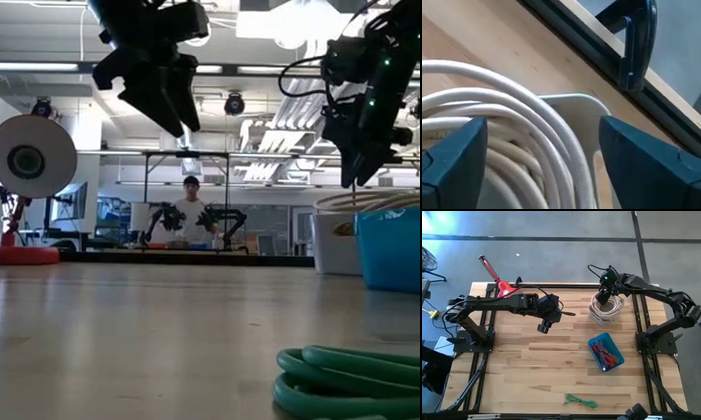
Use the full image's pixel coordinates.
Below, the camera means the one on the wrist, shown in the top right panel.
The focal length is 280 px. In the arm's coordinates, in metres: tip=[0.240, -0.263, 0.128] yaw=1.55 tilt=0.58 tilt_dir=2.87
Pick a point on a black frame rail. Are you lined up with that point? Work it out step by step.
Black frame rail: at (585, 36)
Where the gripper would land: (530, 128)
Gap right in the image ≈ 0.070 m
Gap up in the image ≈ 0.087 m
Image right, in the arm's axes = (cos(yaw), sin(yaw)) = (cos(1.55), sin(1.55)) = (0.021, 1.000)
Image up, in the arm's axes = (-sin(yaw), cos(yaw)) = (-1.000, 0.021)
Move = gap right × image right + gap up × image up = 0.070 × (0.021, 1.000) + 0.087 × (-1.000, 0.021) = (-0.086, 0.072) m
Goal = tip + move = (0.240, -0.263) + (-0.086, 0.072) = (0.154, -0.191) m
Length of the move = √((-0.086)² + 0.072²) = 0.112 m
Lined up (within 0.02 m)? 0.112 ≥ 0.02, so no
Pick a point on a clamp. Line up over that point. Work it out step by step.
Clamp: at (635, 33)
Where the gripper would land: (530, 128)
Gap right in the image ≈ 0.114 m
Gap up in the image ≈ 0.089 m
Image right, in the arm's axes = (cos(yaw), sin(yaw)) = (cos(1.55), sin(1.55)) = (0.021, 1.000)
Image up, in the arm's axes = (-sin(yaw), cos(yaw)) = (-1.000, 0.021)
Move = gap right × image right + gap up × image up = 0.114 × (0.021, 1.000) + 0.089 × (-1.000, 0.021) = (-0.087, 0.116) m
Goal = tip + move = (0.240, -0.263) + (-0.087, 0.116) = (0.153, -0.147) m
Length of the move = √((-0.087)² + 0.116²) = 0.145 m
Lined up before the move (within 0.02 m)? 0.145 ≥ 0.02, so no
